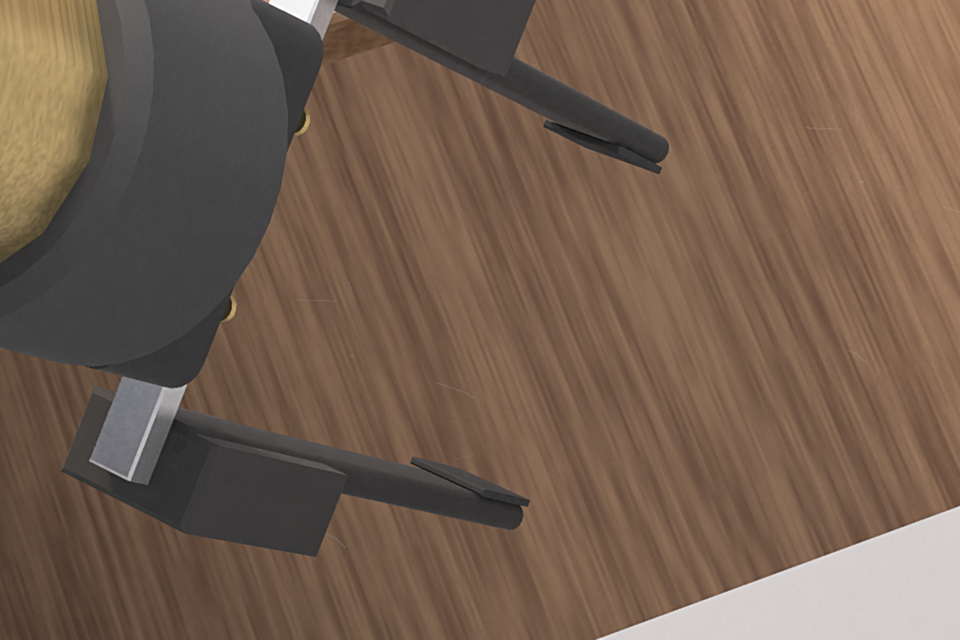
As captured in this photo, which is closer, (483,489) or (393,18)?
(393,18)

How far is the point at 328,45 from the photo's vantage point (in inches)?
27.17

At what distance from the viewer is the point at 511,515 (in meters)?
0.553

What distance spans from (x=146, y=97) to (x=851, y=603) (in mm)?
125

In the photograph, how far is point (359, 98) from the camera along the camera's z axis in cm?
146.9

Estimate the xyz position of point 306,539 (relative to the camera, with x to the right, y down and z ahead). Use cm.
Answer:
(-3.2, 4.0, 48.4)

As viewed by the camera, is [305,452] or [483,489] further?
[483,489]

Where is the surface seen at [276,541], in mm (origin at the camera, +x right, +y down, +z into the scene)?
(-36, 40, 476)

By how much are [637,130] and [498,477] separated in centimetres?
87.8

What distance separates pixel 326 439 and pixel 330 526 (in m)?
0.047

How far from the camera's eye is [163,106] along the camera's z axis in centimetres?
38.5

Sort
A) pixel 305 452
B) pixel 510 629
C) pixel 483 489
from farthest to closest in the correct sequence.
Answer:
1. pixel 510 629
2. pixel 483 489
3. pixel 305 452

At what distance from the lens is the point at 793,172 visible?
1474 millimetres

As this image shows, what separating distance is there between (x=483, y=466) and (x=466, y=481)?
34.29 inches

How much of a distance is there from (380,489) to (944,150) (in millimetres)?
1022

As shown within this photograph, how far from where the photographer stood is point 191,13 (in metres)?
0.398

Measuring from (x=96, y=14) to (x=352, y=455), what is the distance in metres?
0.153

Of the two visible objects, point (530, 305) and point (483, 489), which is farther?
point (530, 305)

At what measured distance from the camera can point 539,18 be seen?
1.490 meters

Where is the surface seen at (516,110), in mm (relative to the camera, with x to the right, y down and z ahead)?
(20, -116, 1473)

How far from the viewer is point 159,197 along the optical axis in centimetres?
38.9

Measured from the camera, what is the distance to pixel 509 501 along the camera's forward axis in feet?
1.804

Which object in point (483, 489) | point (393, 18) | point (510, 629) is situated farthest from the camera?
point (510, 629)
